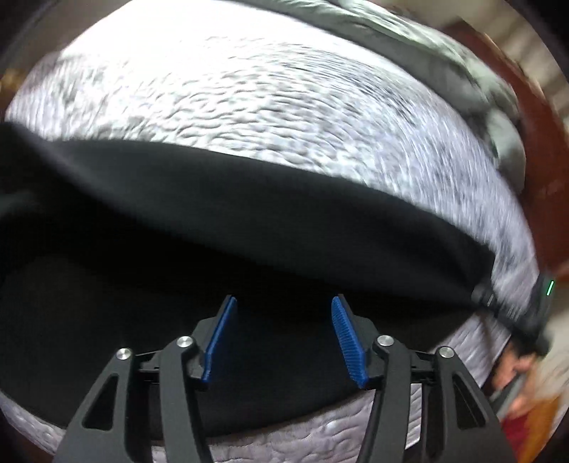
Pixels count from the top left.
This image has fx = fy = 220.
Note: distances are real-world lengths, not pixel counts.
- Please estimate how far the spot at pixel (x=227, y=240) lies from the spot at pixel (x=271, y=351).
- Close to 88mm.
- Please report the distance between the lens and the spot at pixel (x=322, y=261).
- About 175mm from the camera.
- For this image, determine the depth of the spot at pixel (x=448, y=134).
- Looks like 390mm.
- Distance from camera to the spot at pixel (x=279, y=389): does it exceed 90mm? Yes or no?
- yes
